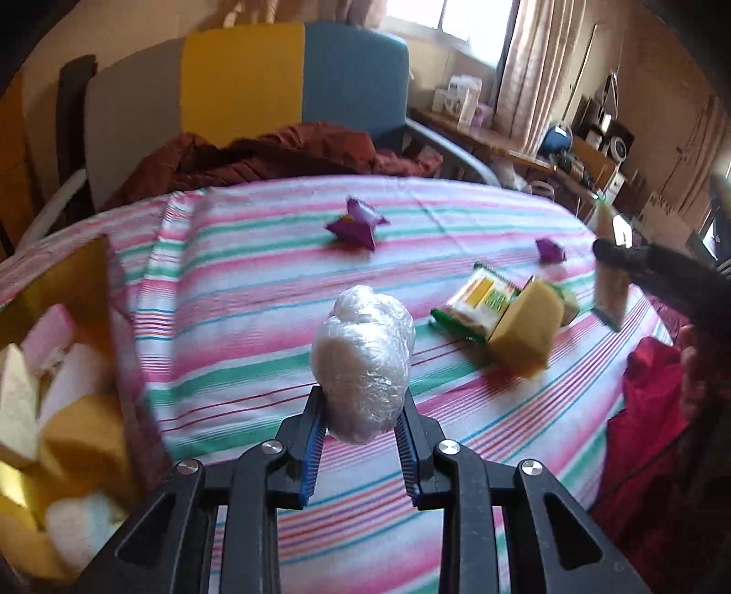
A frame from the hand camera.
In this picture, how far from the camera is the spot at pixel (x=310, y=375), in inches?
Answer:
7.5 inches, roughly.
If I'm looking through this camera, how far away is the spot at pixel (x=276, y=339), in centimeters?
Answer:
Depth: 20.3 centimeters.
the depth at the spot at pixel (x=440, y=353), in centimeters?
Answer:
Close to 22.0 centimeters.
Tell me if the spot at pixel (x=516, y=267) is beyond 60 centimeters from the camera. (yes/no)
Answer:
No.
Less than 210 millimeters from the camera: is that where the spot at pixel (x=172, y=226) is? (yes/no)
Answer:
No.
